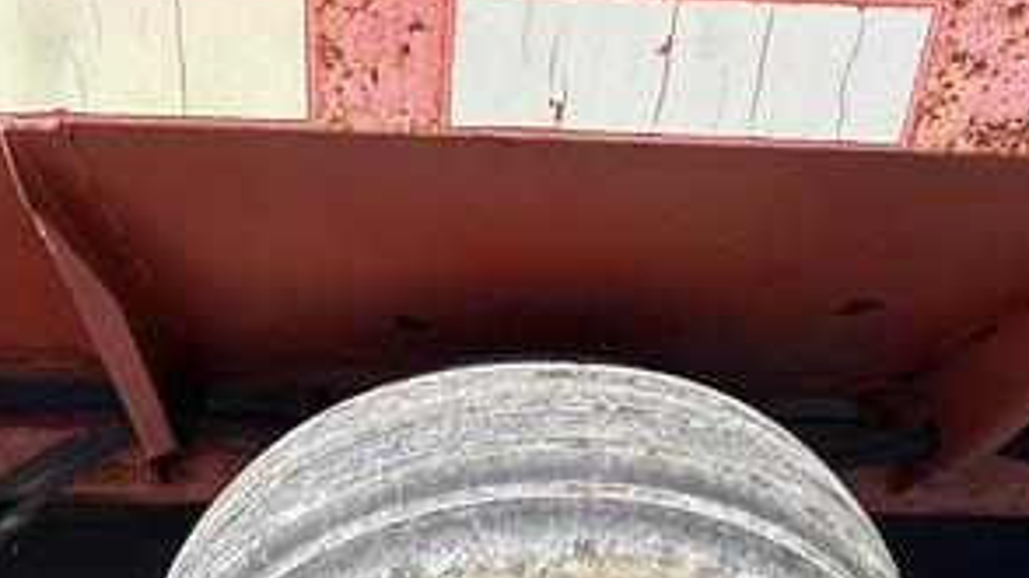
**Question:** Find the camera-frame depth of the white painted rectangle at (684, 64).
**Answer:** 53.6 inches.

